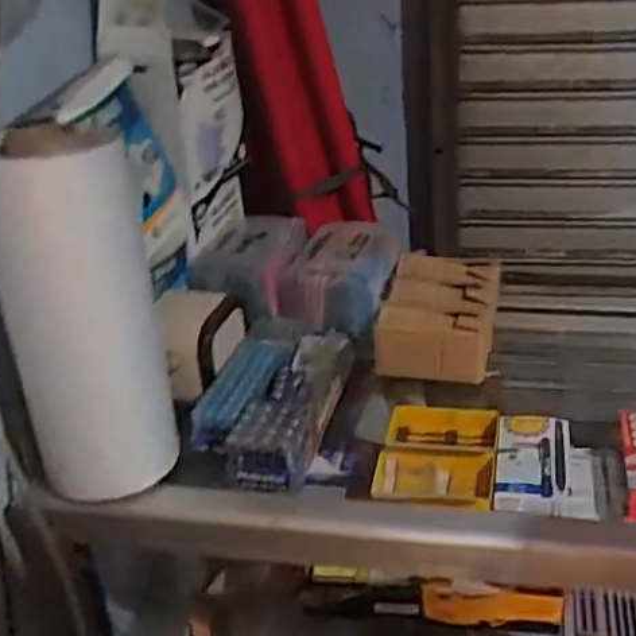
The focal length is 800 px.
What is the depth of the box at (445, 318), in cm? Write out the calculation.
Endpoints: (438, 256), (439, 382)
Physical size: about 12.1 cm
Size in the image = sqrt((439 - 438)^2 + (382 - 256)^2) = 126 px
Depth = focal length * physical size / size in the image = 800 * 12.1 / 126 = 76.8 cm
